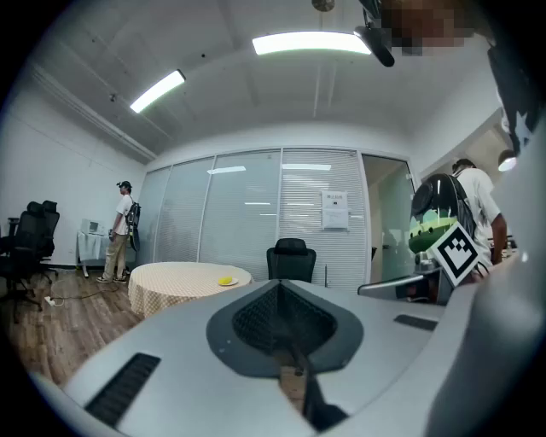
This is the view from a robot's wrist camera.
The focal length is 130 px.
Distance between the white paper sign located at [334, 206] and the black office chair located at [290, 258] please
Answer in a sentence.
They're about 804 mm apart.

